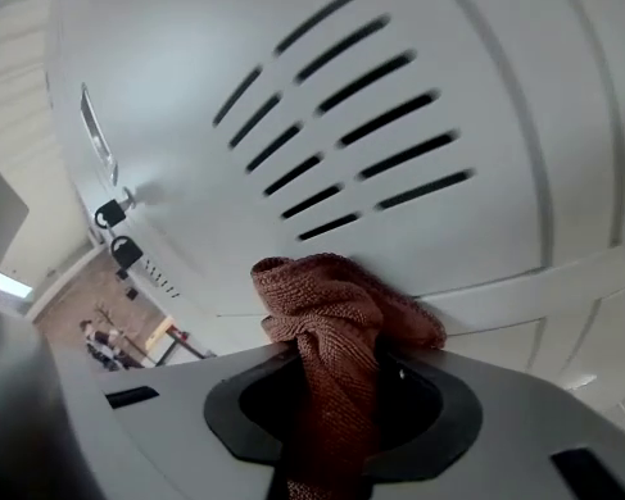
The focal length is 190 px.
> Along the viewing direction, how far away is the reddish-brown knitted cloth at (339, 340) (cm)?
7.6
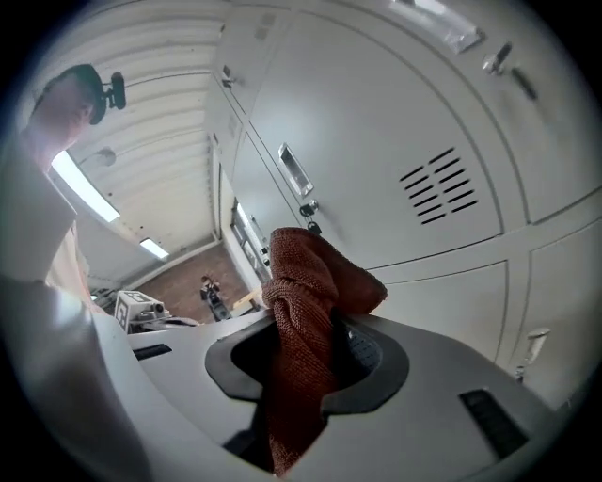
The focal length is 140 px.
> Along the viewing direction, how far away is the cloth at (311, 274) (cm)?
8.9
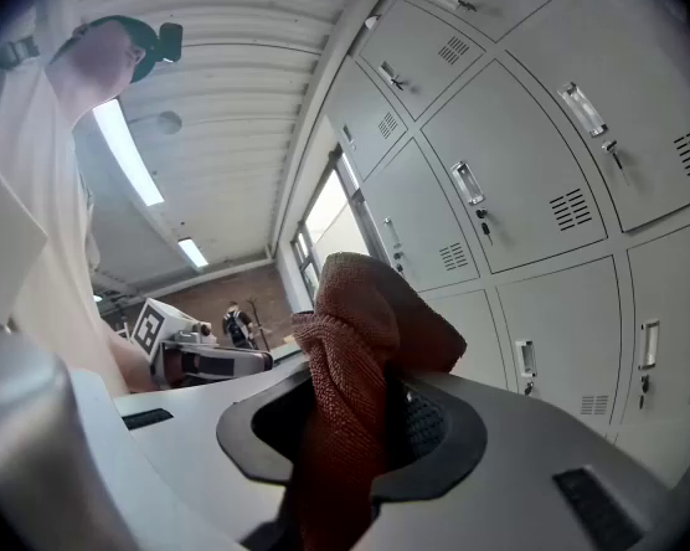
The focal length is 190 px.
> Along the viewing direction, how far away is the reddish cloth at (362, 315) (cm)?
9.0
